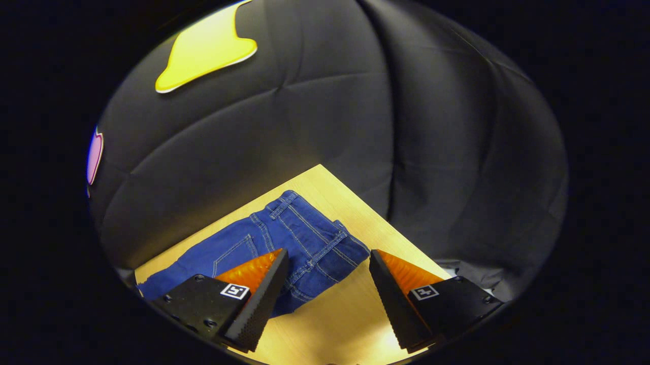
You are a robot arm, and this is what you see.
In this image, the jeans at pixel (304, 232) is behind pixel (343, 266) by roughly 4.2 cm.
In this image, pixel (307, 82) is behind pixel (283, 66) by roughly 4.8 cm.
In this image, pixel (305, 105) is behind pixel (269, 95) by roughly 4.7 cm.
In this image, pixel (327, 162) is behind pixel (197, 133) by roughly 20.3 cm.
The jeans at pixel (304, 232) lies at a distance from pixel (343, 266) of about 7.8 cm.
